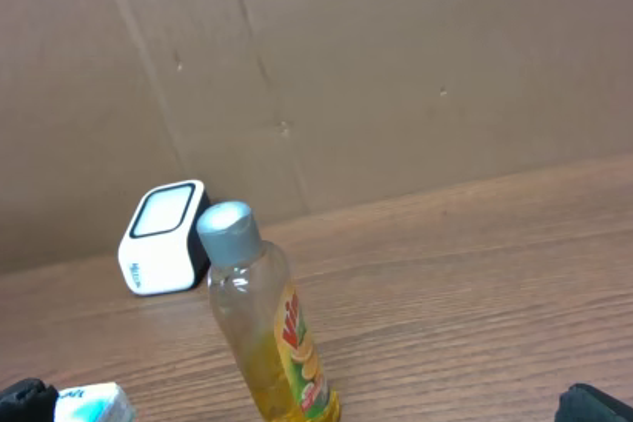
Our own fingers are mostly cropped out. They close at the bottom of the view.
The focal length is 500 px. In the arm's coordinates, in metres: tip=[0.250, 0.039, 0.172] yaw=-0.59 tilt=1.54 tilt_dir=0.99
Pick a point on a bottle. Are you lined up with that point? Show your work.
Bottle: at (273, 333)
Where the gripper would land, going straight down: below the picture
Error right in the picture: about -0.055 m
Error up in the picture: about 0.154 m
Picture right, in the arm's axes = (cos(yaw), sin(yaw)) = (cos(-0.59), sin(-0.59)) = (0.831, -0.556)
Picture up, in the arm's axes = (-sin(yaw), cos(yaw)) = (0.556, 0.831)
Move = error right * picture right + error up * picture up = -0.055 * (0.831, -0.556) + 0.154 * (0.556, 0.831) = (0.040, 0.159) m
Goal = tip + move = (0.250, 0.039) + (0.040, 0.159) = (0.290, 0.198) m
Distance to move = sqrt(0.040^2 + 0.159^2) = 0.164 m
Lined up (within 0.02 m)? 0.164 >= 0.02, so no
